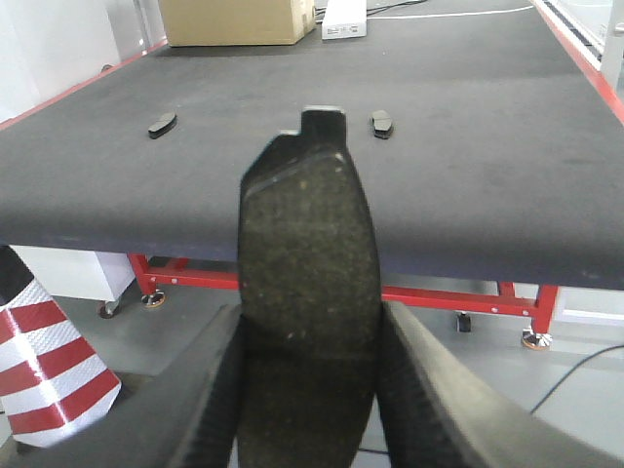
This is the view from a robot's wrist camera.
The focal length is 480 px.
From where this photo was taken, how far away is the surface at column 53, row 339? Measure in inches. 45.3 inches
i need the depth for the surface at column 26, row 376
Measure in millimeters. 1132 millimeters
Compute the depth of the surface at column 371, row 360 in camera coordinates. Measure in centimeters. 12.0 centimeters
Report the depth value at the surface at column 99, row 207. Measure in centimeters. 77.5 centimeters
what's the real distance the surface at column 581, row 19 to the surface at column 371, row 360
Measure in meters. 1.602 meters
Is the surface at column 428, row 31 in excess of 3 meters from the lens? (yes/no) No
